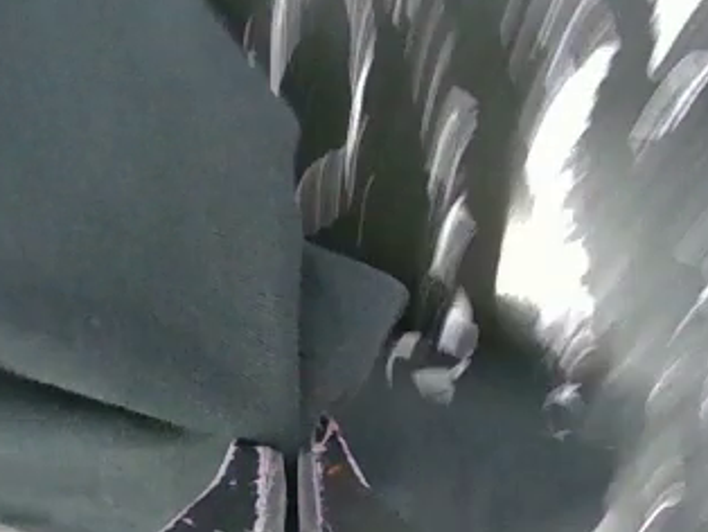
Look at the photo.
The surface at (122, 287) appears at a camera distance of 26.8 centimeters.
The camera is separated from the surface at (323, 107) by 29.6 centimeters.
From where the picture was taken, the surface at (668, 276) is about 29.3 centimeters away.
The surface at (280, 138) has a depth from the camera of 28.4 centimeters.
